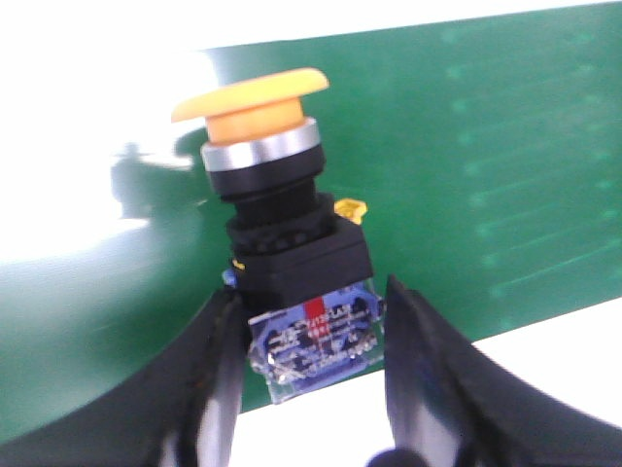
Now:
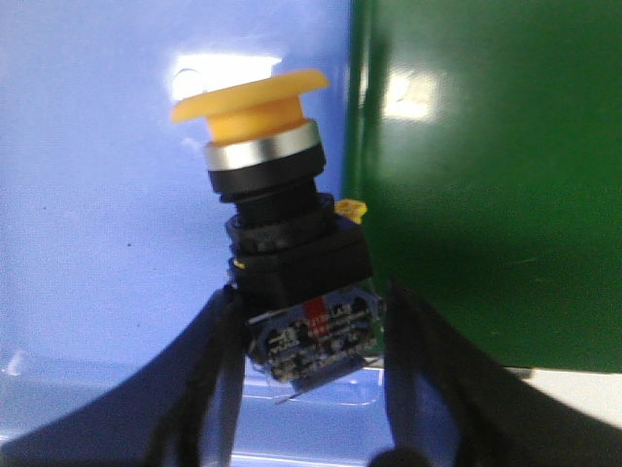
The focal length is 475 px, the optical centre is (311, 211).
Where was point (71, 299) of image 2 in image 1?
out of view
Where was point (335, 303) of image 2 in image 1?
moved
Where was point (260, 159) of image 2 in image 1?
moved
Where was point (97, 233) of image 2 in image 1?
out of view
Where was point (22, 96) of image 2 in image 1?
out of view
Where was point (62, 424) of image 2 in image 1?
on the gripper
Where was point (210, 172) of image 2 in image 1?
on the gripper
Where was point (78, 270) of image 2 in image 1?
out of view
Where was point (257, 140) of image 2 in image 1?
moved
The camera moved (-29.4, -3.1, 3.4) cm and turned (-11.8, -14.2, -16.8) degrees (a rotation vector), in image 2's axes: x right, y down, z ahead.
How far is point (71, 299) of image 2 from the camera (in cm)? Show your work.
Same point in image 1: out of view, so can't triangulate
Depth ≈ 25.8 cm
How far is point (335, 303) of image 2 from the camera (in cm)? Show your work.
Same point in image 1: it moved, so can't triangulate
Depth ≈ 12.0 cm
